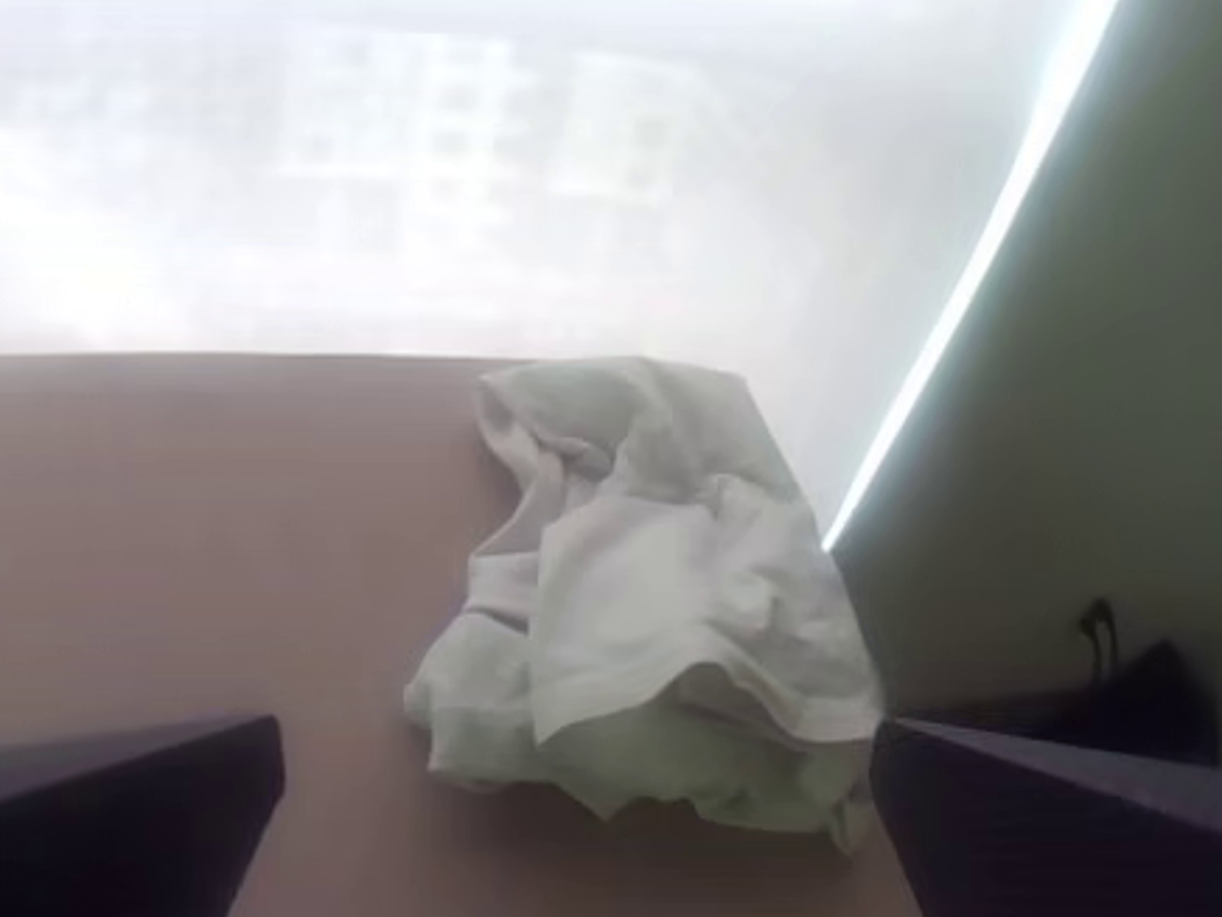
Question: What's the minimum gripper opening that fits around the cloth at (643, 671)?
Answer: 17.3cm

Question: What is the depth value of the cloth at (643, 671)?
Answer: 33.8cm

